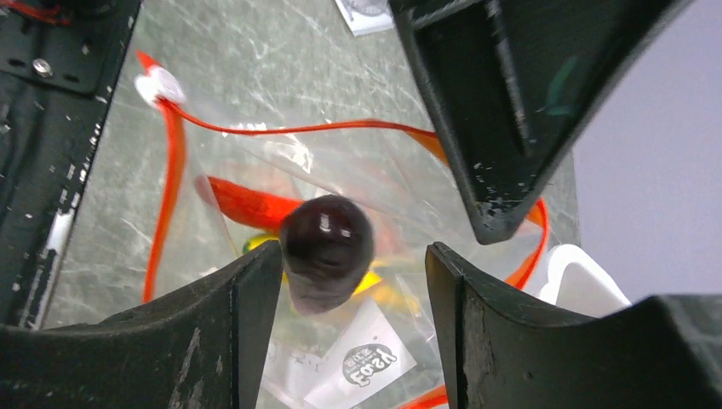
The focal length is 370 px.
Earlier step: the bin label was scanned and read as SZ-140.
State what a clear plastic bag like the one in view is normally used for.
It is normally used for holding or carrying items while keeping them visible.
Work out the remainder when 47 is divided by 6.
The remainder is 5, because 6 times 7 is 42 and 47 minus 42 is 5.
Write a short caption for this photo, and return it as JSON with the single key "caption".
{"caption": "A dark round object between black gripper fingers, above a clear plastic bag with orange-red edges"}
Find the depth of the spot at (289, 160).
Depth: 40.6 cm.
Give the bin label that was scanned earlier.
The bin label scanned earlier was SZ-140.
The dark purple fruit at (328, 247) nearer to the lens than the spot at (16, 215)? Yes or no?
yes
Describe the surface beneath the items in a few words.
A grey speckled surface
